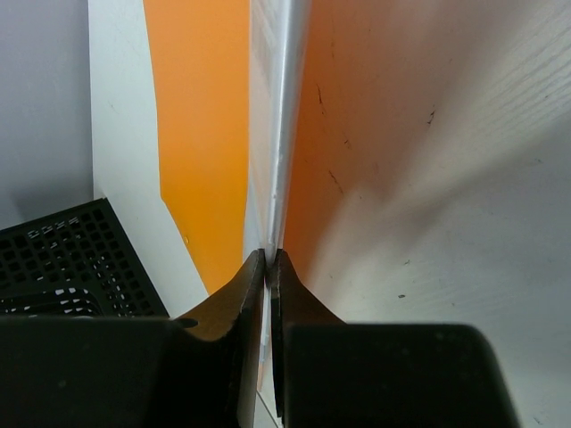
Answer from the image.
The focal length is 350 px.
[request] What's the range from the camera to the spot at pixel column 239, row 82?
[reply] 8.7 inches
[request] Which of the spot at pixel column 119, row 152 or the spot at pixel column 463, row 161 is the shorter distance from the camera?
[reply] The spot at pixel column 463, row 161
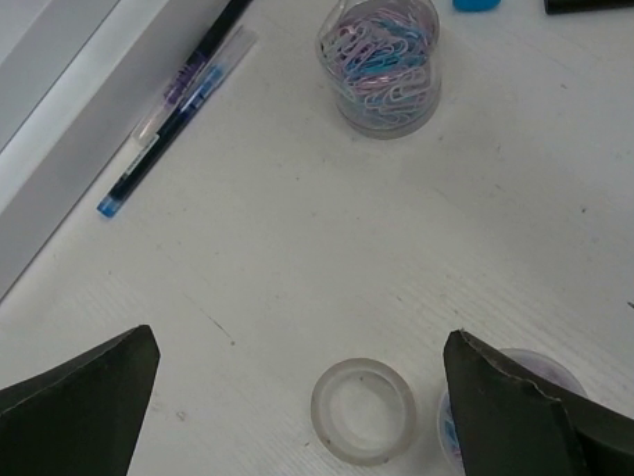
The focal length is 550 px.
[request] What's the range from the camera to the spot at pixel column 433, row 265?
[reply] 11.1 inches
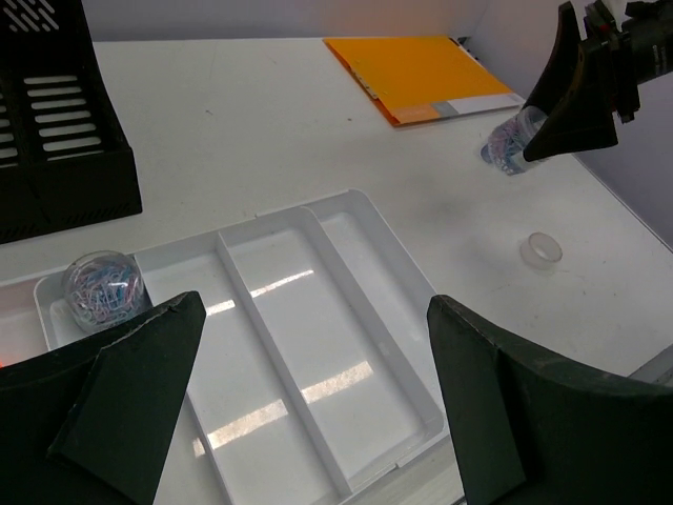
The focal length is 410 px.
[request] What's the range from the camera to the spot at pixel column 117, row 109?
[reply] 20.3 inches
